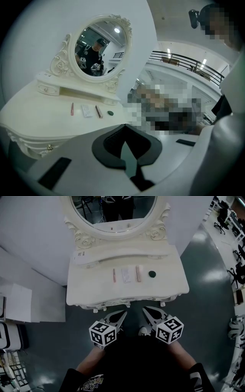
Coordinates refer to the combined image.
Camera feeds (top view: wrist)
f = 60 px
* **the surface at (97,114) depth (centimetres):** 37.7
* **the point seen at (123,125) depth (centimetres):** 9.9
* **the surface at (116,113) depth (centimetres):** 52.7
